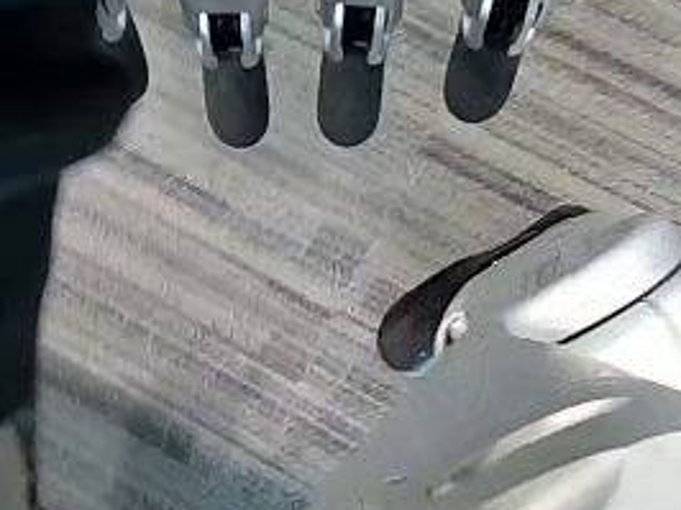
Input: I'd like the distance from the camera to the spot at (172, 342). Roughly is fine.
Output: 0.62 metres.
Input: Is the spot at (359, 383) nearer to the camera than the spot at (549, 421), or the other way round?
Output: The spot at (549, 421).
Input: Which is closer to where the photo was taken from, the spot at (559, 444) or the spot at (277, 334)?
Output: The spot at (559, 444).
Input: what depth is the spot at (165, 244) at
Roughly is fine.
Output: 0.62 metres.
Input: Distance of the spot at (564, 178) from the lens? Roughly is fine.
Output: 0.57 metres.
